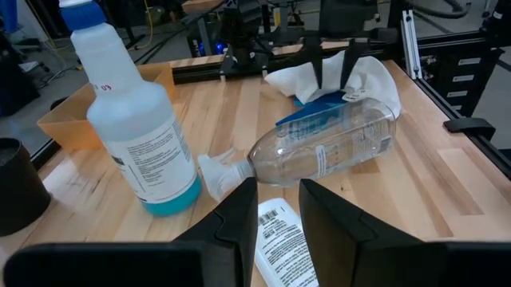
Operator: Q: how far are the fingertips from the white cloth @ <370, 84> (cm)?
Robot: I'd put it at 43.0 cm.
